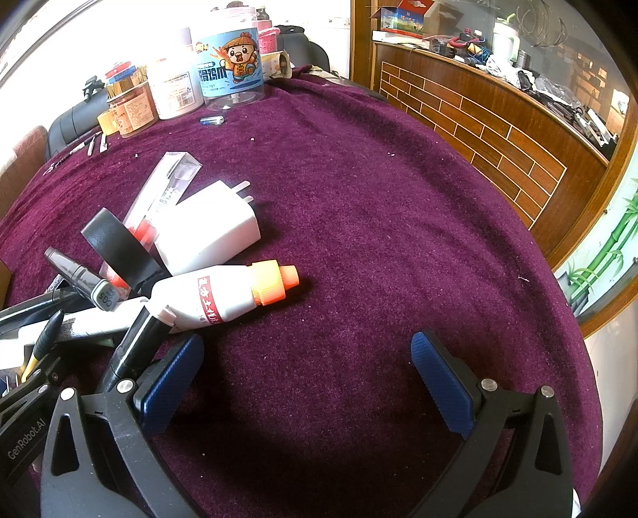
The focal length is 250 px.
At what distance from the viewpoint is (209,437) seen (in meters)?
0.08

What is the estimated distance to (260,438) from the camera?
0.09 meters

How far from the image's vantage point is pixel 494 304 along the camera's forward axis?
0.12 metres

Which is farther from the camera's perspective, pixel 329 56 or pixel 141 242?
pixel 329 56

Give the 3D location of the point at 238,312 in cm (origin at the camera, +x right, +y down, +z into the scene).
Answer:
(-3.0, 2.2, 10.4)

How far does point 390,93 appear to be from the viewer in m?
0.91

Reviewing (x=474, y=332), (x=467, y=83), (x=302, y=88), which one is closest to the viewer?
(x=474, y=332)

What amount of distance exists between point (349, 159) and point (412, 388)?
18.3 centimetres

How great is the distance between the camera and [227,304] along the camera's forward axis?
100 mm

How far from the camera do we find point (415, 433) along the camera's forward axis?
83mm

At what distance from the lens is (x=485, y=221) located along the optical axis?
5.68 inches

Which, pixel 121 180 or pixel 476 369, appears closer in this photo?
pixel 476 369

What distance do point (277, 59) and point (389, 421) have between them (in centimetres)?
48.4

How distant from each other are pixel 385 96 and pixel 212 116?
1042 millimetres

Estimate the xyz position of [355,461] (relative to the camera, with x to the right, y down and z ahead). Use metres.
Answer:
(0.021, 0.086, 0.078)

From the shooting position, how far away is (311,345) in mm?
111

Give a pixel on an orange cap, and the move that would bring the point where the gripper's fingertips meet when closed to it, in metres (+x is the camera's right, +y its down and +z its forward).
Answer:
[268, 282], offset (-0.018, -0.027, -0.020)

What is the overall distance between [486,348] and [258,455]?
0.13 m

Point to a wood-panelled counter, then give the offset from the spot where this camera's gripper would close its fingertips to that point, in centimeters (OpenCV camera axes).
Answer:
(498, 132), offset (56.6, -41.9, 35.2)
